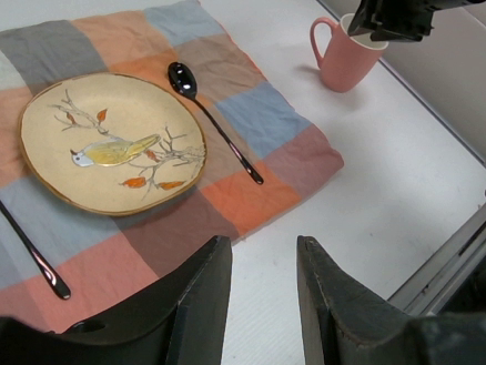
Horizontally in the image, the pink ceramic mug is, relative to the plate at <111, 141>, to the right.
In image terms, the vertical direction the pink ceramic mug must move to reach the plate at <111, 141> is down.
